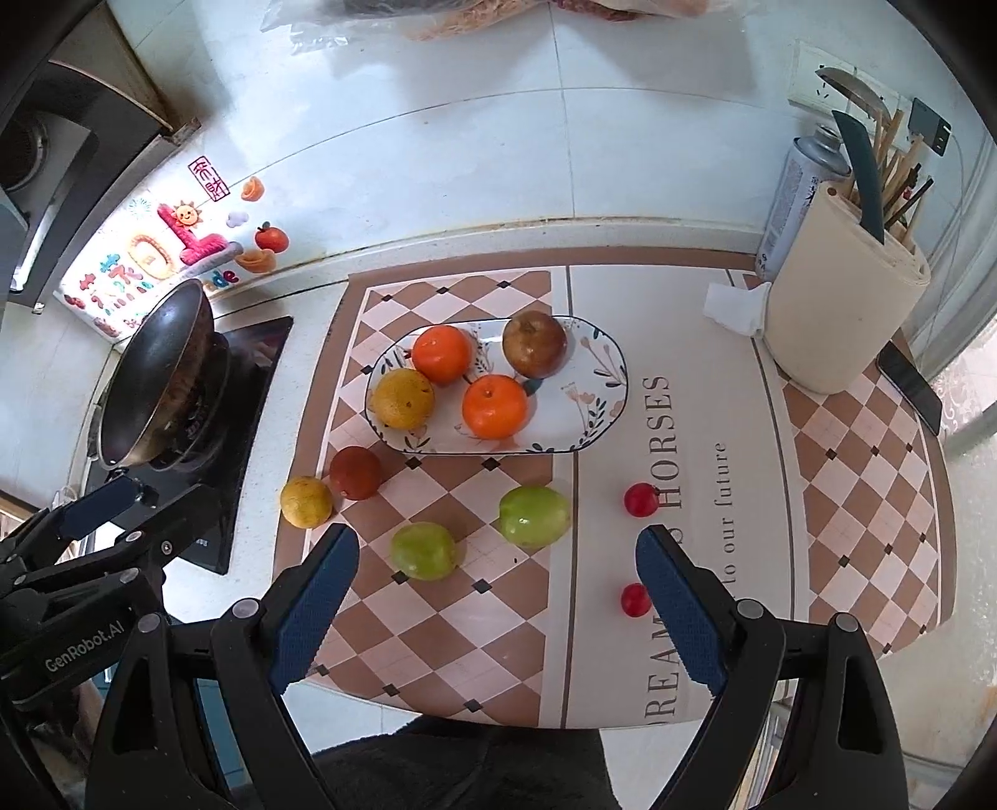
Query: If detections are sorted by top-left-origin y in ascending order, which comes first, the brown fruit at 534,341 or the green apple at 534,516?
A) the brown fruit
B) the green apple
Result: A
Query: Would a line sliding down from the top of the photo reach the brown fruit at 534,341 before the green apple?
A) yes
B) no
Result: A
